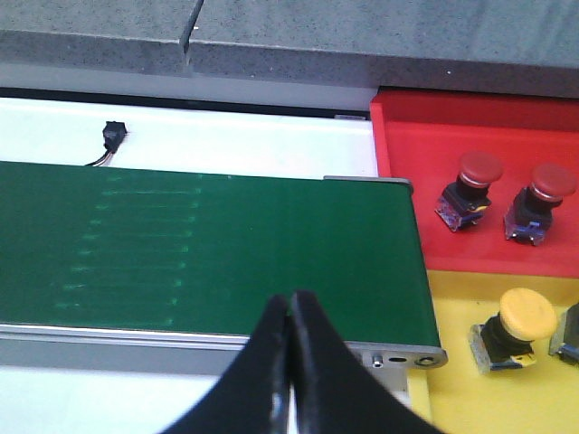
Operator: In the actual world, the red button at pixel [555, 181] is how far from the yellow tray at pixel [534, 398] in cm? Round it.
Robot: approximately 18 centimetres
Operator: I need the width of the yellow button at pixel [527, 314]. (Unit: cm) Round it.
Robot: approximately 4 centimetres
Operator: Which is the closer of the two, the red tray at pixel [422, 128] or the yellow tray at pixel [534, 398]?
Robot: the yellow tray
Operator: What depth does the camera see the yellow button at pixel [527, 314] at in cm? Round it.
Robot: approximately 30 centimetres
